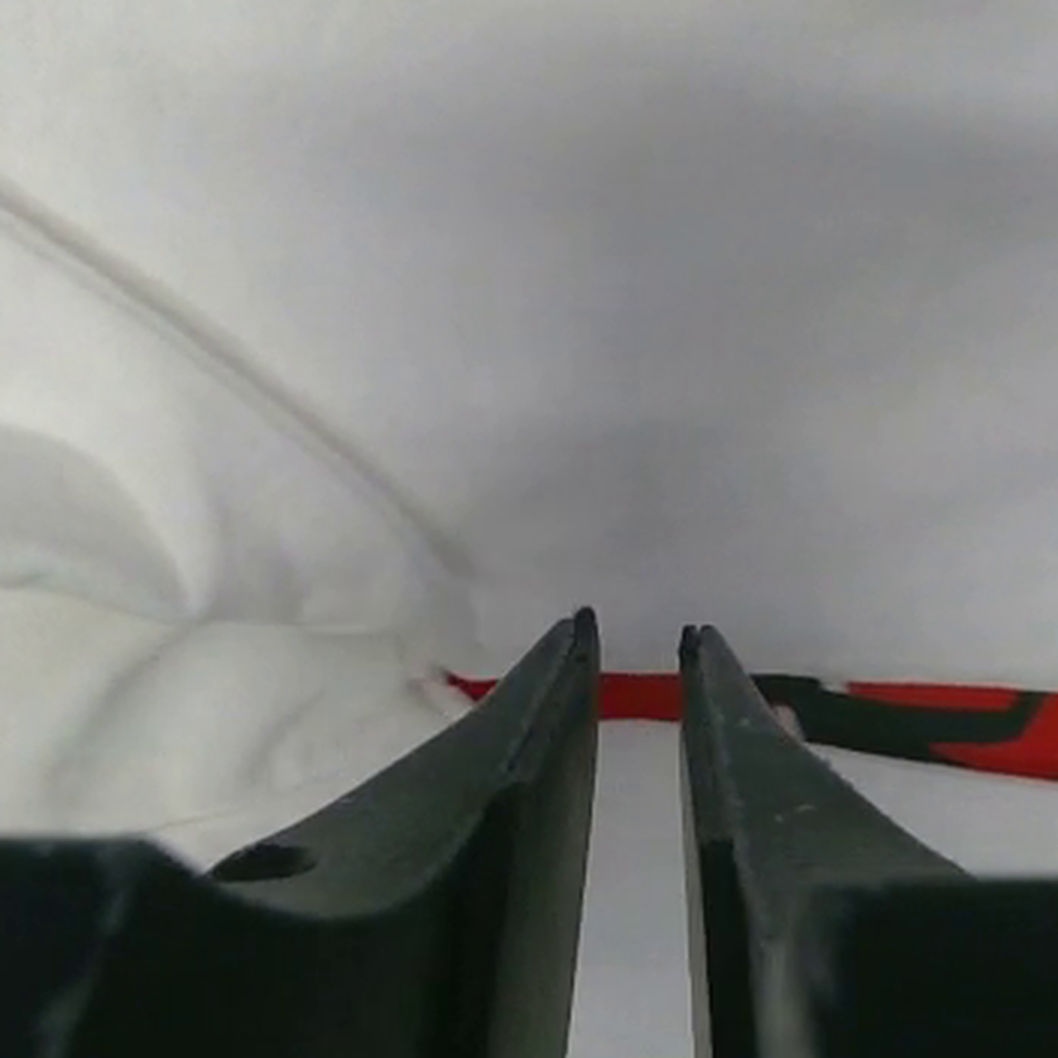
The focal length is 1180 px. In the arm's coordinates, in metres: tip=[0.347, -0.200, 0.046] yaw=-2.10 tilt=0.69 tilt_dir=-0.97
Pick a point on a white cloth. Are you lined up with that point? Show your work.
White cloth: pixel (332, 232)
Spot straight below the gripper: (576, 571)
Offset right in the picture ≈ -0.032 m
Offset up in the picture ≈ 0.051 m
Picture right, in the arm's axes = (cos(yaw), sin(yaw)) = (cos(-2.10), sin(-2.10)) = (-0.505, -0.863)
Picture up, in the arm's axes = (-sin(yaw), cos(yaw)) = (0.863, -0.505)
Move = offset right · picture right + offset up · picture up = -0.032 · (-0.505, -0.863) + 0.051 · (0.863, -0.505) = (0.060, 0.002) m
New position = tip + move = (0.347, -0.200) + (0.060, 0.002) = (0.407, -0.198) m
Distance to move = √(0.060² + 0.002²) = 0.060 m
Lined up (within 0.02 m)? 0.060 ≥ 0.02, so no
